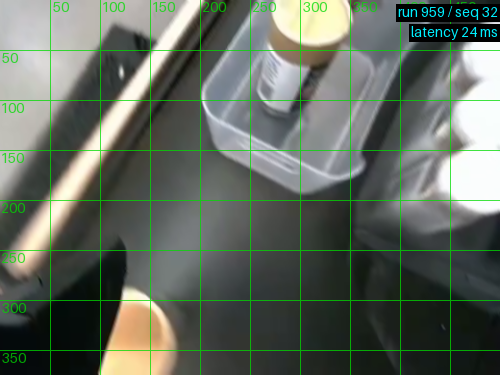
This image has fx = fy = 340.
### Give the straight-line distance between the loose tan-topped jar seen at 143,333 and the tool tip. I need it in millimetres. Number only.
141

